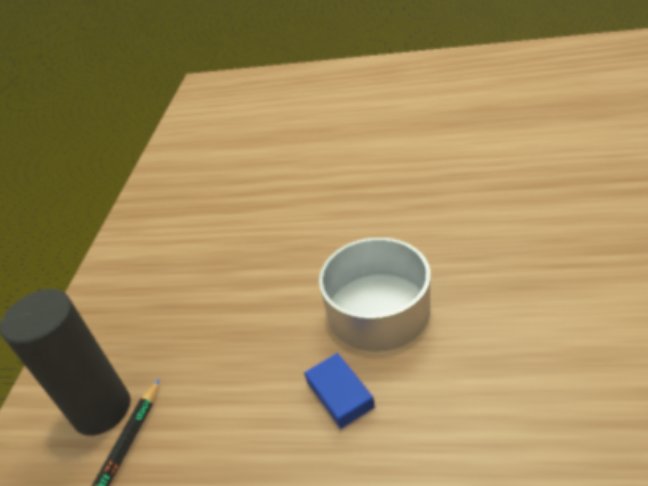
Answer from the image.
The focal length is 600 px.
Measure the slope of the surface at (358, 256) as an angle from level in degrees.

about 90°

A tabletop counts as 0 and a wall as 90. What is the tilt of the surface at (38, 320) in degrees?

about 0°

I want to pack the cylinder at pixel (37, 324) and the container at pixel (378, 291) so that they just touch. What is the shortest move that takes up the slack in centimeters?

about 12 cm

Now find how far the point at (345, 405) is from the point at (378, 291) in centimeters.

about 9 cm

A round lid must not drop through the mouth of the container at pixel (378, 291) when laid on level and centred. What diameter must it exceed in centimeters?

about 6 cm

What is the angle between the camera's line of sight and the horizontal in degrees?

about 42°

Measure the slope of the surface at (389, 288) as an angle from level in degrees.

about 0°

